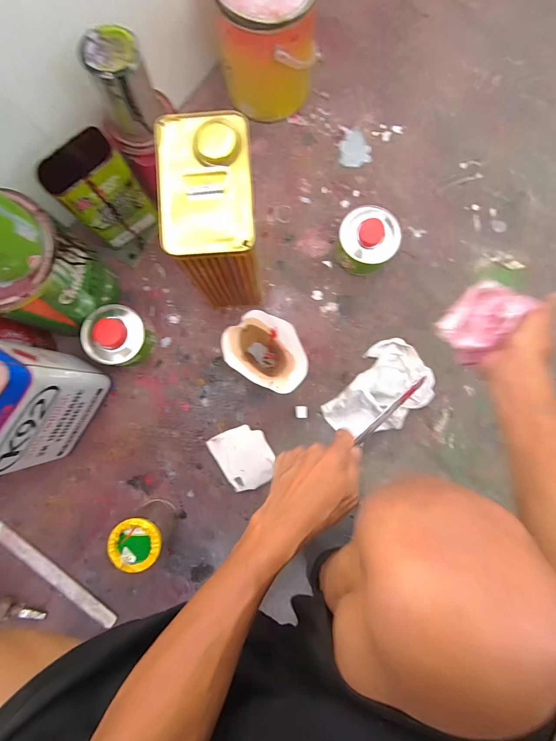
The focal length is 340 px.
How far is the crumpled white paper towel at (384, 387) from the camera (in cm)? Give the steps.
Edge pixels: (333, 429), (415, 348)
Actual size ≈ 19.9 cm
Size in the image = sqrt((415 - 333)^2 + (429 - 348)^2) = 115 px
Depth = focal length * actual size / size in the image = 340 * 19.9 / 115 = 58.8 cm
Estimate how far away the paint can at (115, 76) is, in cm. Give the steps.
Edge pixels: (95, 27), (151, 139)
Actual size ≈ 17.3 cm
Size in the image = sqrt((151 - 95)^2 + (139 - 27)^2) = 125 px
Depth = focal length * actual size / size in the image = 340 * 17.3 / 125 = 47.1 cm
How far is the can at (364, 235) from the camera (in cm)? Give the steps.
Edge pixels: (368, 205), (368, 273)
Actual size ≈ 12.1 cm
Size in the image = 273 - 205 = 68 px
Depth = focal length * actual size / size in the image = 340 * 12.1 / 68 = 60.5 cm
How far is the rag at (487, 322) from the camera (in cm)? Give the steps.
Edge pixels: (528, 295), (462, 363)
Actual size ≈ 12.3 cm
Size in the image = sqrt((528 - 462)^2 + (363 - 295)^2) = 95 px
Depth = focal length * actual size / size in the image = 340 * 12.3 / 95 = 44.0 cm
